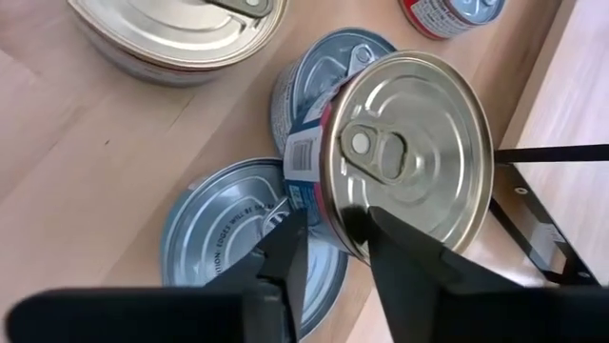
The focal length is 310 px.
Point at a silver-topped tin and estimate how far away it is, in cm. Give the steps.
Pixel: (349, 48)
Opposite edges: (271, 121), (369, 31)
Size in the image = sqrt((369 - 271)**2 + (121 - 31)**2) = 133 px
Actual size ~ 7.2 cm
Distance = focal length * actual size / size in the image = 310 * 7.2 / 133 = 16.8 cm
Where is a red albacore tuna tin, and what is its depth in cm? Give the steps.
Pixel: (442, 18)
Opposite edges: (408, 20), (493, 20)
Size in the image = 493 - 408 = 85 px
Actual size ~ 6.0 cm
Distance = focal length * actual size / size in the image = 310 * 6.0 / 85 = 21.9 cm
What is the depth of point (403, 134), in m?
0.117
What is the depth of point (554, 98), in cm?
23.3
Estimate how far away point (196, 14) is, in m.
0.112
